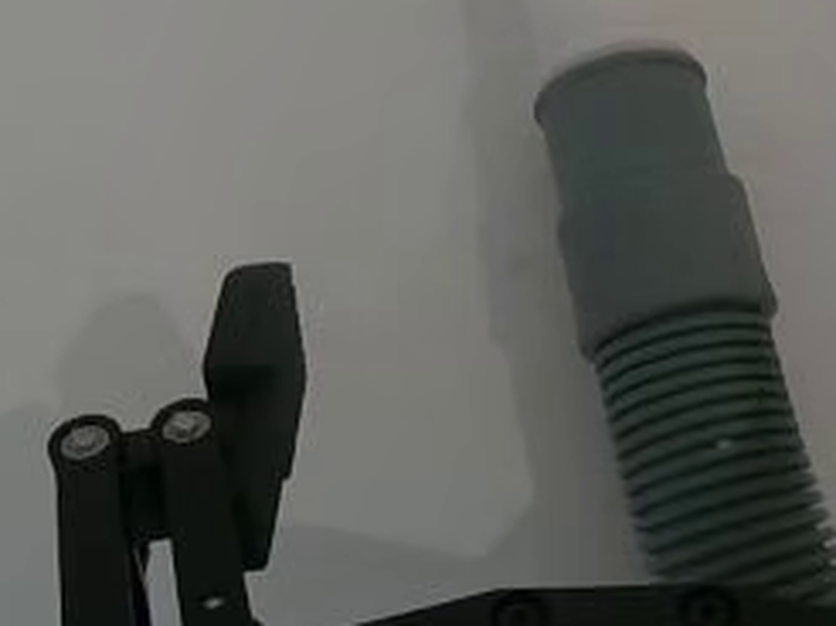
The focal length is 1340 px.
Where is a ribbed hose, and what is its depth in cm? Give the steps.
Location: (711, 454)
Edges: (634, 503), (799, 448)
Size in pixels = √((799 − 634)² + (503 − 448)²) = 174 px
Actual size ≈ 2.2 cm
Distance = focal length × actual size / size in pixels = 1340 × 2.2 / 174 = 16.9 cm
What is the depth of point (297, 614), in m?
0.19
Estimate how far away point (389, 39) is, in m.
0.23
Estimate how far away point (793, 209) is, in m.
0.21
